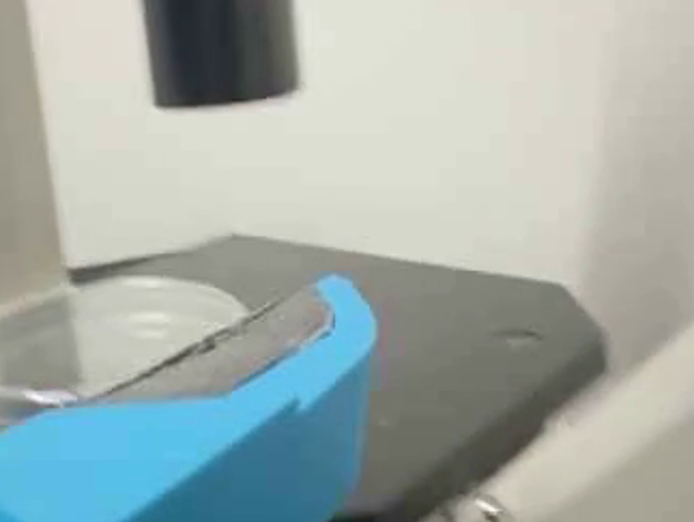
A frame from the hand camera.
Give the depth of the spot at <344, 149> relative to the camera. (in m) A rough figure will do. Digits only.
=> 0.50
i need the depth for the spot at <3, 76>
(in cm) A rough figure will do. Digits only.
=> 35
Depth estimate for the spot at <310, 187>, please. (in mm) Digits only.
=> 519
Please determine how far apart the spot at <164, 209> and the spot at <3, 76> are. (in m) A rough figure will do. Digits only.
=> 0.24
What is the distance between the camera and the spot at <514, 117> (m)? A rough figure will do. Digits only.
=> 0.45
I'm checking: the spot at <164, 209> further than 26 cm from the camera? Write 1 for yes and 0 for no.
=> 1
